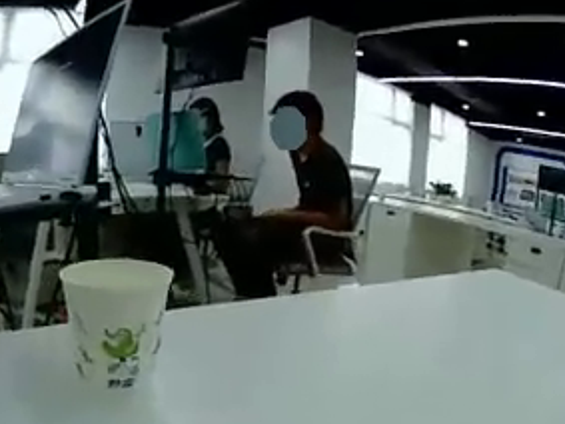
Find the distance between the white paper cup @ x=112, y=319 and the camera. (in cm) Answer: About 22.3 cm
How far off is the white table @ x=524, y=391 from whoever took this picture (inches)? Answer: About 12.7 in
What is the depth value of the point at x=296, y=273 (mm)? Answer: About 1999 mm
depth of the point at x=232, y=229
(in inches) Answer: About 83.0 in
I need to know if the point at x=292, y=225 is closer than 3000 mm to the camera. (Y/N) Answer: Y
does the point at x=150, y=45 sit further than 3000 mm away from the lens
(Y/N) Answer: Y
